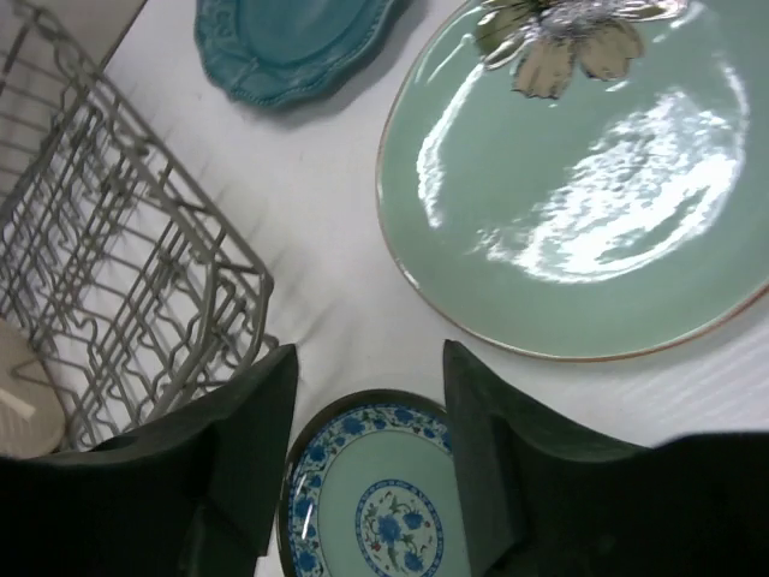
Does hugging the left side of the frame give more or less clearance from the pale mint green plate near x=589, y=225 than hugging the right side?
more

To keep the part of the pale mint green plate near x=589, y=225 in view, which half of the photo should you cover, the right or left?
left

